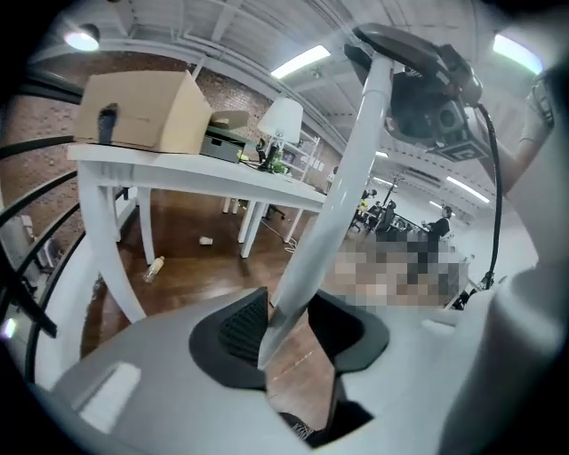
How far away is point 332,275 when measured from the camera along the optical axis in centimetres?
138.7

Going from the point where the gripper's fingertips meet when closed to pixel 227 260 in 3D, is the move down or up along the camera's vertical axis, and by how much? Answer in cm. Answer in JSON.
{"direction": "down", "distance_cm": 25.2}

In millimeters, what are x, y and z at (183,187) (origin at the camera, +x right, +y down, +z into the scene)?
(-210, -73, 234)

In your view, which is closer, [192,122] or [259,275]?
[192,122]

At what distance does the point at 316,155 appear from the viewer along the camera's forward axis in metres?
4.168

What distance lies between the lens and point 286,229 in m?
2.085

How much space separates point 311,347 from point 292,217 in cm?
234.4

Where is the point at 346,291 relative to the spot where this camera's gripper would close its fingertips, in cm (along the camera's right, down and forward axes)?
(59.0, 62.8, 107.1)

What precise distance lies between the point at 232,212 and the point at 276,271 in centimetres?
115.5

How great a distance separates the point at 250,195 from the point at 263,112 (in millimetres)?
3396

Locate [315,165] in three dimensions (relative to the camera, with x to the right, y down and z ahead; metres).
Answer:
(1.001, -1.960, 4.326)

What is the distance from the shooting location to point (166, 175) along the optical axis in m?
0.194

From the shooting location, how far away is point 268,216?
2.260 meters

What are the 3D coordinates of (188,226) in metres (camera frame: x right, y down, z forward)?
(-0.987, 0.031, 1.188)

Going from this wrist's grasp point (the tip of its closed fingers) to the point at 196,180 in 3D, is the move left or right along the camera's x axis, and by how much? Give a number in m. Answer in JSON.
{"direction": "left", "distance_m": 0.188}

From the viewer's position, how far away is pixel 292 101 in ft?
1.578

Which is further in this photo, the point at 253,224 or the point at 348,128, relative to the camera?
the point at 348,128

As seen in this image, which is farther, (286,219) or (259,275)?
(286,219)

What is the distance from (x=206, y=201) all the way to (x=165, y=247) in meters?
1.237

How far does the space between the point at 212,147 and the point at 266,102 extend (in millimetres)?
3331

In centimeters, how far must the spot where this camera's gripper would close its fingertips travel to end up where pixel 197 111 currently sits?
36.6

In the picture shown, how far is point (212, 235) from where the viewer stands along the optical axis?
124.3 cm

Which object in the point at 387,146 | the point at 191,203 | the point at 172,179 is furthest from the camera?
the point at 387,146

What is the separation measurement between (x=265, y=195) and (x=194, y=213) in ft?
4.953

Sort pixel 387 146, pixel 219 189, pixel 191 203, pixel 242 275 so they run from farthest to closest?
pixel 387 146, pixel 191 203, pixel 242 275, pixel 219 189

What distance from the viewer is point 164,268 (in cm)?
68.5

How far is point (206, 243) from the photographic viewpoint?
1.055m
